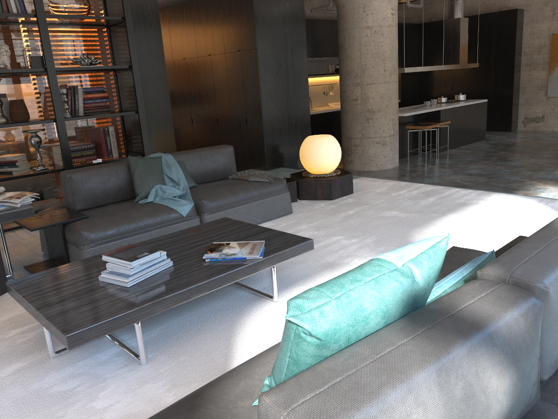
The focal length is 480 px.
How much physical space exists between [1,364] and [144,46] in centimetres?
409

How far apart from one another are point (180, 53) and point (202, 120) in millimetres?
1171

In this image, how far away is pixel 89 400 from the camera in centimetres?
206

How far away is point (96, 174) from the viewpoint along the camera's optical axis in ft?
13.0

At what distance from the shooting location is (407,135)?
390 inches

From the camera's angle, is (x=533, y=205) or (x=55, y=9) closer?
(x=533, y=205)

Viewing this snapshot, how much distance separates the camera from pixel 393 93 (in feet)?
28.6

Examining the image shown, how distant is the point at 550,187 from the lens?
680cm

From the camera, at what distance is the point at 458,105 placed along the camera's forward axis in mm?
10515

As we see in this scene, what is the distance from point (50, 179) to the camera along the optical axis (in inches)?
221

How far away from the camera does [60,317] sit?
85.0 inches

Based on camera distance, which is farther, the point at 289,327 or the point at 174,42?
the point at 174,42

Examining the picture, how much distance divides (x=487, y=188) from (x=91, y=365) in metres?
6.22

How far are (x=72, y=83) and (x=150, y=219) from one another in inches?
112

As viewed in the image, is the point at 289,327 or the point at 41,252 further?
the point at 41,252

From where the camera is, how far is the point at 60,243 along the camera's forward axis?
3592mm

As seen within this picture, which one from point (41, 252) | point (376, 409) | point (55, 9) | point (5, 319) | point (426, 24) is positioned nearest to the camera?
point (376, 409)

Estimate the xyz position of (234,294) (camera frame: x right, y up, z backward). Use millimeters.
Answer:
(-277, -526, -2978)

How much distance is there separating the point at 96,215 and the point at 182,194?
742 millimetres

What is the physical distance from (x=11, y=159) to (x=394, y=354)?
16.2 feet

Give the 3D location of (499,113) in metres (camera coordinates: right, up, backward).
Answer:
(5.83, 2.54, -12.75)

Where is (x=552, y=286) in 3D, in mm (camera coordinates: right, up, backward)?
(770, -217, -1359)

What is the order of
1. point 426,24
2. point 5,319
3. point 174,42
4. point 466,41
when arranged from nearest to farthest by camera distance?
point 5,319, point 174,42, point 466,41, point 426,24
